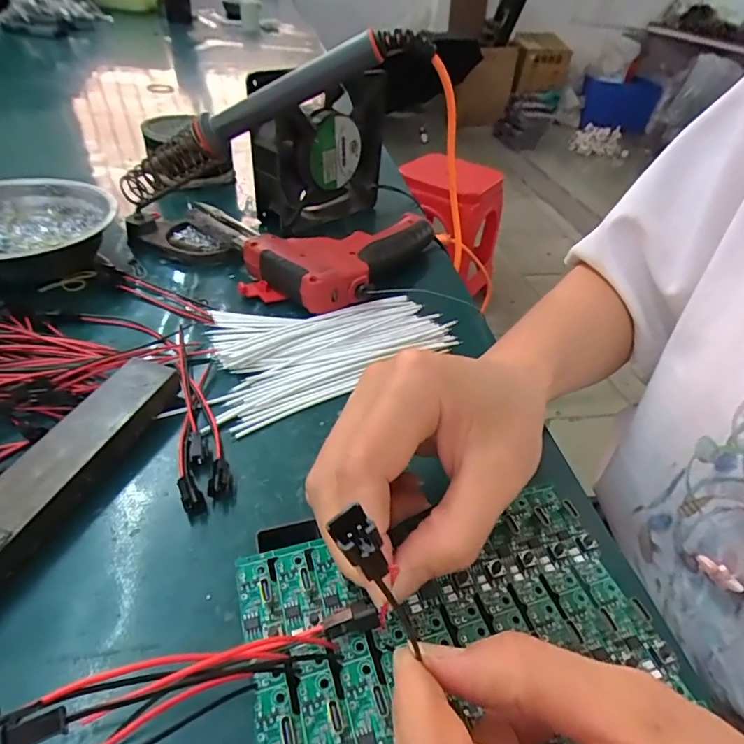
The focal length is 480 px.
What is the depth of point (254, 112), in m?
0.315
